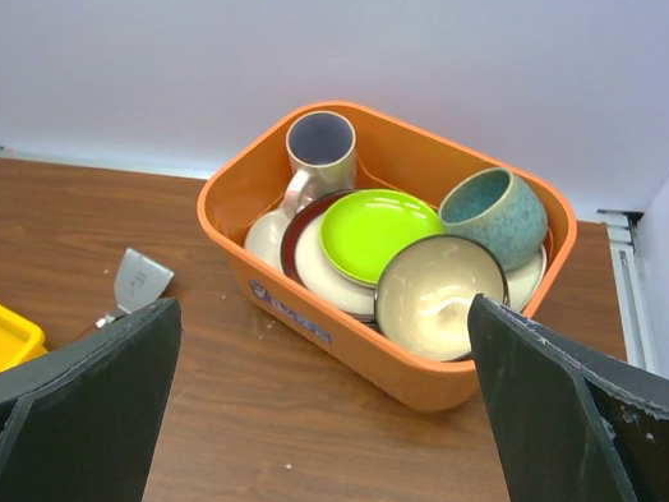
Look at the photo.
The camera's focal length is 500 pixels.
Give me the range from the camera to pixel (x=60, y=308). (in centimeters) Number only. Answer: 69.5
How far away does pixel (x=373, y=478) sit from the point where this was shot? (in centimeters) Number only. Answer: 53.8
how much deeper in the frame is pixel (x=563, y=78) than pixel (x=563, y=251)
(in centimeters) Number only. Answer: 11.3
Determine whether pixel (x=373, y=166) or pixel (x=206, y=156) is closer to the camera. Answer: pixel (x=373, y=166)
